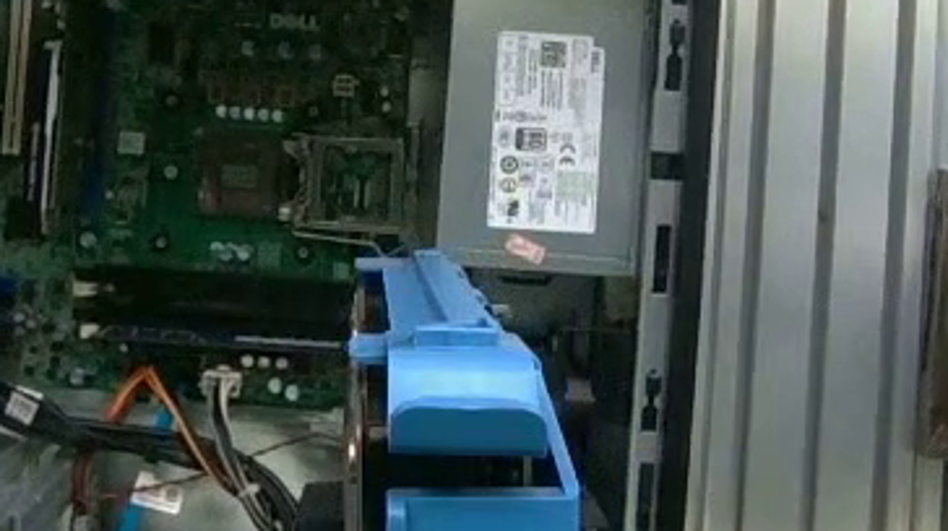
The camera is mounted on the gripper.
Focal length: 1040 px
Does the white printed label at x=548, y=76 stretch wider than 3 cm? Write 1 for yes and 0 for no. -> 1
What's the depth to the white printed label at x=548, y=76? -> Looking through the camera, the white printed label at x=548, y=76 is about 40.8 cm away.
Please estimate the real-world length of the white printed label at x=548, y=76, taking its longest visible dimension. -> The length of the white printed label at x=548, y=76 is about 7.7 cm.
